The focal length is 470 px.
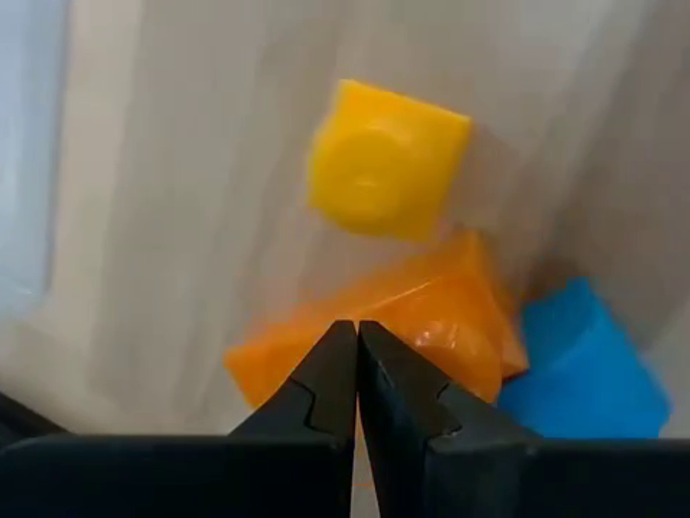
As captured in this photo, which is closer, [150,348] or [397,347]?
[397,347]

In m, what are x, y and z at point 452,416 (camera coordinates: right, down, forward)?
(0.014, 0.021, 0.063)

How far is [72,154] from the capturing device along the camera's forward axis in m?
0.177

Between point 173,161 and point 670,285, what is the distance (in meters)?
0.165

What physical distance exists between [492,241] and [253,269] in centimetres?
8.4

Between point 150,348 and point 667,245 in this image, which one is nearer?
point 667,245

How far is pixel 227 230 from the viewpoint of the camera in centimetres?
17.0

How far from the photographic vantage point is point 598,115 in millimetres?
131

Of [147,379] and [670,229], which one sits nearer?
[670,229]

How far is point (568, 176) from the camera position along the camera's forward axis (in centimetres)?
13.7

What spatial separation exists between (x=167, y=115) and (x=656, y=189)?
0.155m

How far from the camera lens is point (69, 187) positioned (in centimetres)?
18.2

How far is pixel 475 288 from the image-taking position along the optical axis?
0.124 m

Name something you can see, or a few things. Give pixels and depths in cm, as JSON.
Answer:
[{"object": "blue block", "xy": [580, 376], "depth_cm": 12.0}]

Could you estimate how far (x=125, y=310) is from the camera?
19.3cm

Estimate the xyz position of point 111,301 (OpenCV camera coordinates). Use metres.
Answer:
(-0.101, 0.018, 0.194)

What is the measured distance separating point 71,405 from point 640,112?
0.258 metres

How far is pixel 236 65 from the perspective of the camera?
0.151m
